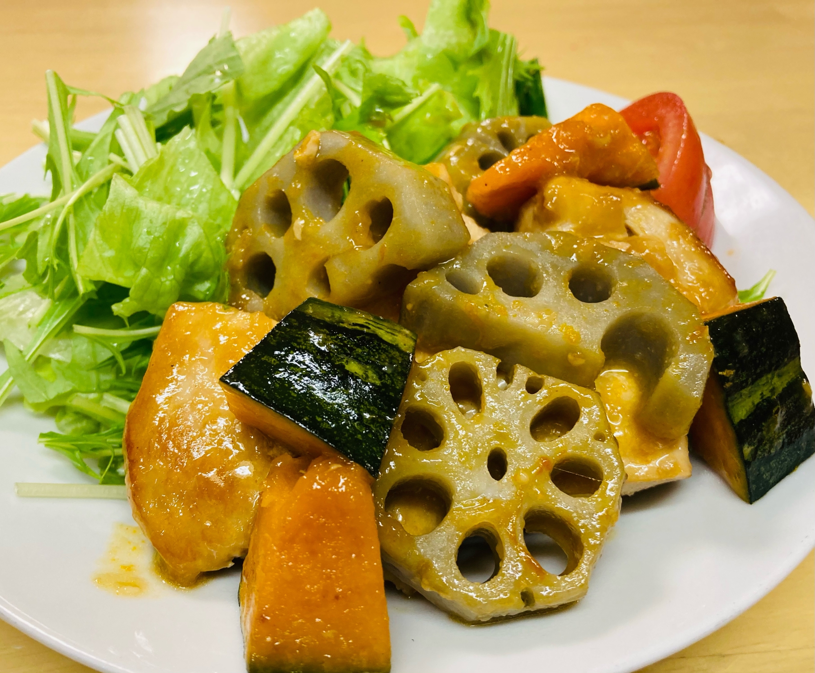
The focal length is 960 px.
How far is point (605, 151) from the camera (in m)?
0.220
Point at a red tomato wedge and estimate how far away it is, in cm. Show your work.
Location: (675, 159)
Opposite edges: (649, 95), (710, 244)
Size in pixels = √((710 - 649)² + (244 - 95)²) = 161 px
Real size ≈ 4.0 cm
Distance = focal length · real size / size in pixels = 960 · 4.0 / 161 = 23.9 cm
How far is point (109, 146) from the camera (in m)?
0.250
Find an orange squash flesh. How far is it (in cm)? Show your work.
Location: (564, 155)
Opposite edges: (467, 192), (638, 139)
Size in pixels = √((638 - 467)² + (192 - 139)²) = 179 px
Real size ≈ 4.1 cm
Distance = focal length · real size / size in pixels = 960 · 4.1 / 179 = 22.0 cm
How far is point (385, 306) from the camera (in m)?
0.207
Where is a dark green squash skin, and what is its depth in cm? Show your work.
Location: (331, 376)
Opposite edges: (252, 349), (400, 401)
Size in pixels = √((400 - 252)² + (401 - 349)²) = 157 px
Real size ≈ 2.9 cm
Distance = focal length · real size / size in pixels = 960 · 2.9 / 157 = 17.7 cm
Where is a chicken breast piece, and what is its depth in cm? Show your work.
Location: (196, 442)
Opposite edges: (191, 582), (201, 303)
Size in pixels = √((201 - 191)² + (582 - 303)²) = 279 px
Real size ≈ 5.3 cm
Distance = focal length · real size / size in pixels = 960 · 5.3 / 279 = 18.2 cm
